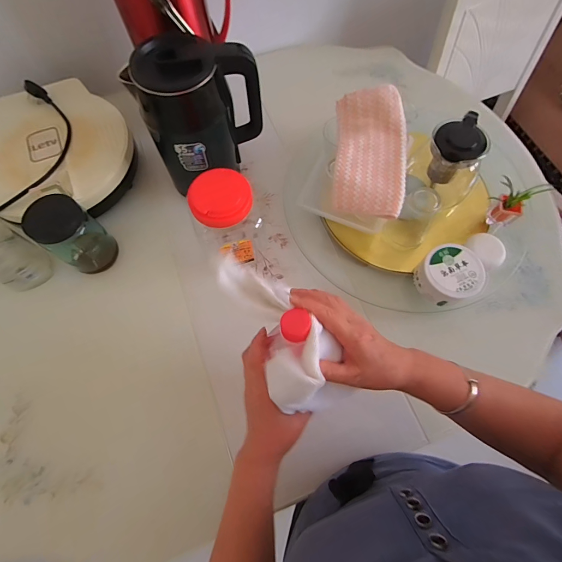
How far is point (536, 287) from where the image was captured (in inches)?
23.06

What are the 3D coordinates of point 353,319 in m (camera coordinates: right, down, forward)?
(0.076, 0.040, 0.329)

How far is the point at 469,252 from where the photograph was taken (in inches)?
20.48

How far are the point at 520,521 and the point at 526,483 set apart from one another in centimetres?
5.1

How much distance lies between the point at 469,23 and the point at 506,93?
0.432 meters

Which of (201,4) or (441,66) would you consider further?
(441,66)

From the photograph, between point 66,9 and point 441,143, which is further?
point 66,9

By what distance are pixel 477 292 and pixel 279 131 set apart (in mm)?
788

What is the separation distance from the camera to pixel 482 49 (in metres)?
0.905

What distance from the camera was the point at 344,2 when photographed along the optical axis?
0.873 metres

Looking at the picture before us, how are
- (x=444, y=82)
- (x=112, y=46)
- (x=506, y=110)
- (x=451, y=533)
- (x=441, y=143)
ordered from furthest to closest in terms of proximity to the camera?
(x=506, y=110)
(x=444, y=82)
(x=112, y=46)
(x=441, y=143)
(x=451, y=533)

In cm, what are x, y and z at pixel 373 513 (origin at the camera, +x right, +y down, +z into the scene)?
(7.4, 18.7, 25.2)

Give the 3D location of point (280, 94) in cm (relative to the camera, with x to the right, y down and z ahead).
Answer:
(-0.3, -58.7, 98.6)

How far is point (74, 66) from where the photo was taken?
67.3 cm

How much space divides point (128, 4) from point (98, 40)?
0.595ft

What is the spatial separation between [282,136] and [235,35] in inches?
13.43

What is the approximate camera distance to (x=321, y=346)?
0.314 metres

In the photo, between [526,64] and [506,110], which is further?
[506,110]

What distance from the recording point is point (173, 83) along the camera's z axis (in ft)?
1.507

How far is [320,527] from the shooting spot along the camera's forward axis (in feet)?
0.886

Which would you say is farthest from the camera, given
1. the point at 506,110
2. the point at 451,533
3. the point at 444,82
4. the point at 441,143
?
the point at 506,110

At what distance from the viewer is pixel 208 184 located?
45.4 cm

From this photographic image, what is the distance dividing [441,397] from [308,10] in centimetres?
109.2
